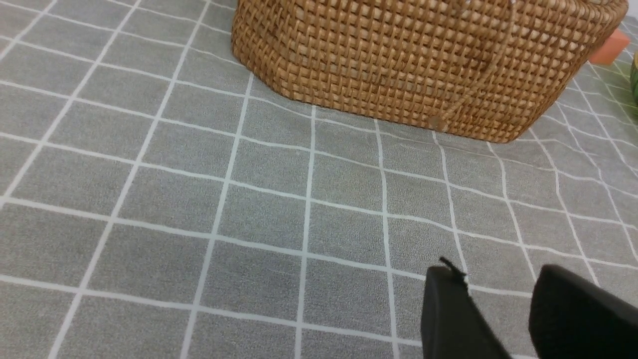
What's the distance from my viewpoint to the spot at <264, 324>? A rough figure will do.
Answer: 21 cm
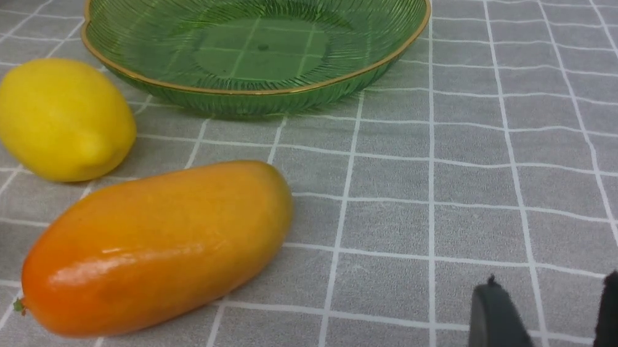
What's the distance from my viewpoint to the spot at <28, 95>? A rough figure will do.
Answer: 29 cm
